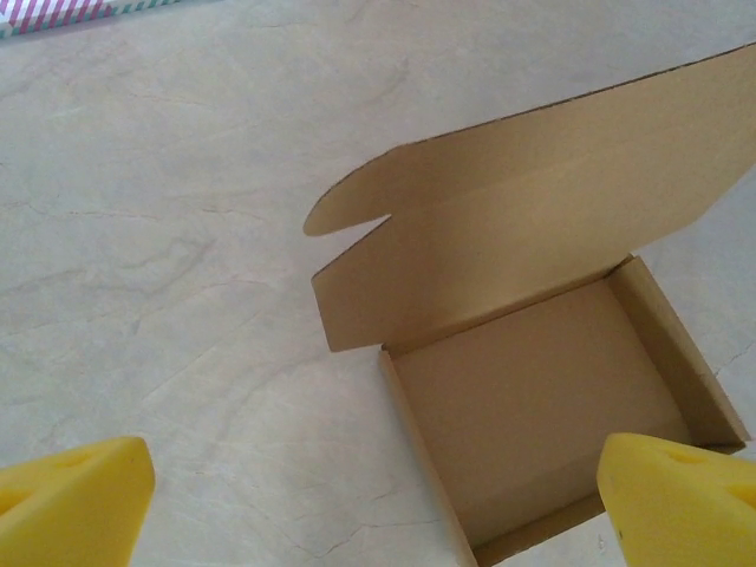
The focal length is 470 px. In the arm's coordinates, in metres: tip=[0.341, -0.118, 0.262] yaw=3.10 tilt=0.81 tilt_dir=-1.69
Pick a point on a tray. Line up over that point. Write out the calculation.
Tray: pixel (532, 402)
Spot straight below the gripper: (346, 457)
Offset right in the image: about 0.135 m
Offset up in the image: about 0.037 m
Image right, in the arm's axes = (cos(yaw), sin(yaw)) = (cos(3.10), sin(3.10)) = (-0.999, 0.042)
Image up, in the arm's axes = (-sin(yaw), cos(yaw)) = (-0.042, -0.999)
Move = offset right * image right + offset up * image up = 0.135 * (-0.999, 0.042) + 0.037 * (-0.042, -0.999) = (-0.136, -0.031) m
Target = tip + move = (0.341, -0.118) + (-0.136, -0.031) = (0.205, -0.149) m
Distance to move = sqrt((-0.136)^2 + (-0.031)^2) = 0.139 m
Already lined up (within 0.02 m)? 0.139 >= 0.02, so no
